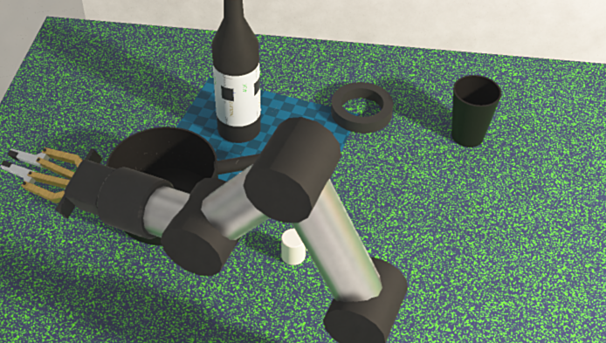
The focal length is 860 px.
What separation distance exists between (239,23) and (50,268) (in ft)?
1.547

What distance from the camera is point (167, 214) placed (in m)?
0.983

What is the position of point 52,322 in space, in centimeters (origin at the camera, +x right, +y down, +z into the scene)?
(-35.7, 21.6, 123.4)

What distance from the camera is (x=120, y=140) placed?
1491 mm

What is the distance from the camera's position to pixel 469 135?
1.471m

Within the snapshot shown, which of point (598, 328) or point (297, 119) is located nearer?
point (297, 119)

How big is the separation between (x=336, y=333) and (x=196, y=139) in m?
0.479

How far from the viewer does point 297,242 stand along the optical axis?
128.6cm

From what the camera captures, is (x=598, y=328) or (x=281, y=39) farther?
(x=281, y=39)

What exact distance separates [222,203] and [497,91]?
2.227ft

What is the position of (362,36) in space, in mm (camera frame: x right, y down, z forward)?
(135, -306, 1950)

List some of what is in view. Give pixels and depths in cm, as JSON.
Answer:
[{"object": "bottle", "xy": [236, 70], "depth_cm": 137.4}, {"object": "cylinder", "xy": [292, 248], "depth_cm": 128.2}, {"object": "cup", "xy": [470, 115], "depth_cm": 143.2}]

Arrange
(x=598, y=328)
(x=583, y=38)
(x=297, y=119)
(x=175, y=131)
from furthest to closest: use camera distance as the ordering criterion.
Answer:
1. (x=583, y=38)
2. (x=175, y=131)
3. (x=598, y=328)
4. (x=297, y=119)

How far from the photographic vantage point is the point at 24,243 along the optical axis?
133.1 centimetres

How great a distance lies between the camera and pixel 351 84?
156.8cm

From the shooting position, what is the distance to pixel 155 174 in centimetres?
143.1

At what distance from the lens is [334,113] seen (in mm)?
1521

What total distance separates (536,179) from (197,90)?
2.044ft
